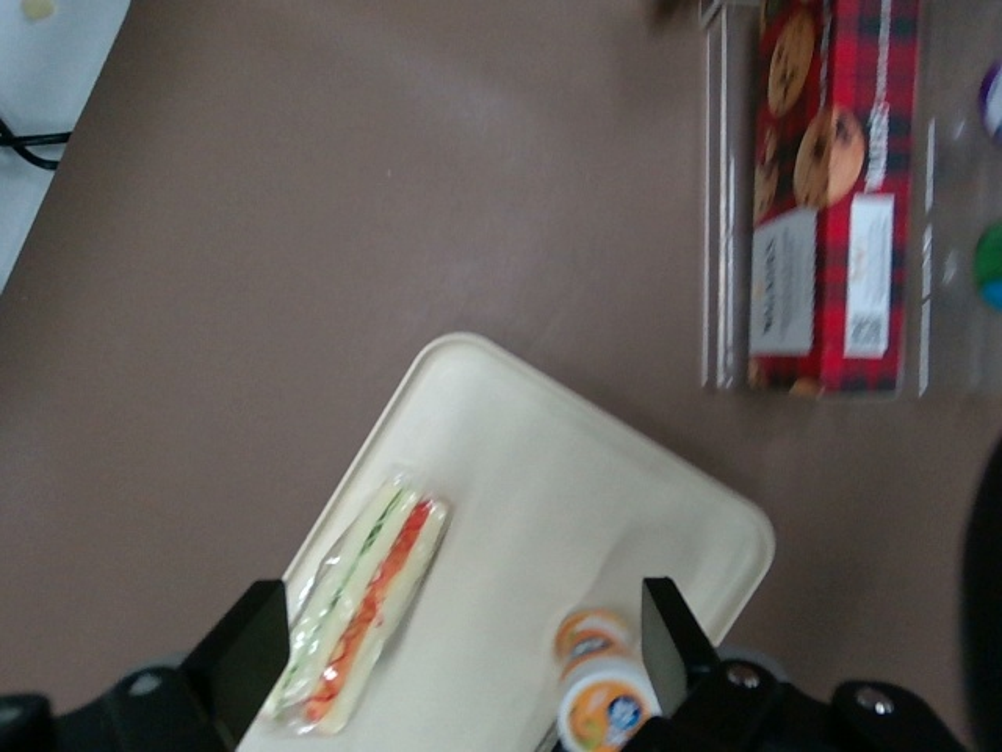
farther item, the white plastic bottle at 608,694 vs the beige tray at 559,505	the beige tray
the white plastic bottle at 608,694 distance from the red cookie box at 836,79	32.3 cm
